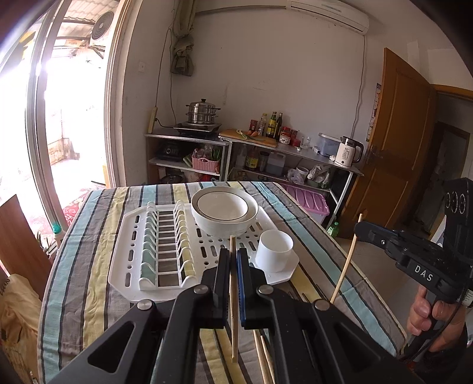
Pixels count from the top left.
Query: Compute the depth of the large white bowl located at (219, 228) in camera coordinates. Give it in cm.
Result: 36.9 cm.
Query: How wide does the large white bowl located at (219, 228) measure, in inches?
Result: 5.8 in.
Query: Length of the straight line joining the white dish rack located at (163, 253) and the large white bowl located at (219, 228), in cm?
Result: 13.2 cm.
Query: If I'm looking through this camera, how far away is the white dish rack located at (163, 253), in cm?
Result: 35.7 cm.
